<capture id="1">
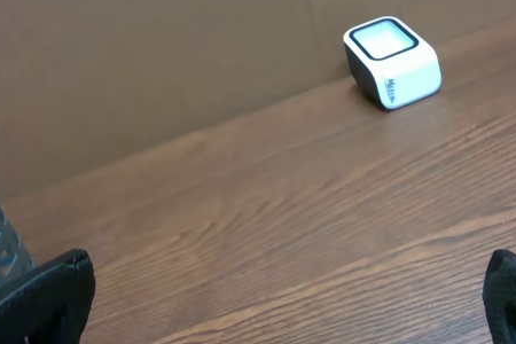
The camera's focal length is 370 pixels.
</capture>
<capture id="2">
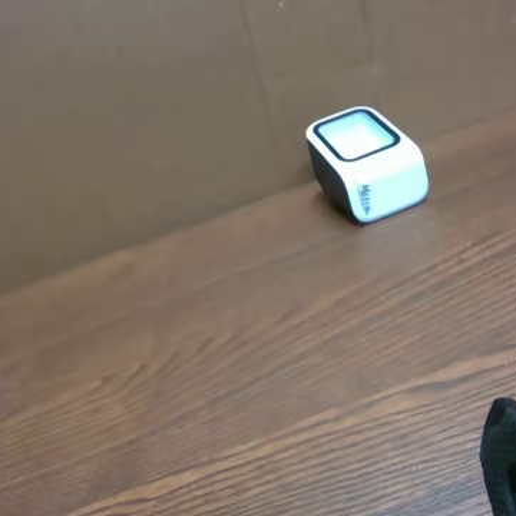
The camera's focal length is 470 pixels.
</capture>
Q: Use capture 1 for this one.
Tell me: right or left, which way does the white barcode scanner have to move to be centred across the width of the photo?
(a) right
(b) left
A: (b) left
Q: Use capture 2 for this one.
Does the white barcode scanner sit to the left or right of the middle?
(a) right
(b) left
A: (a) right
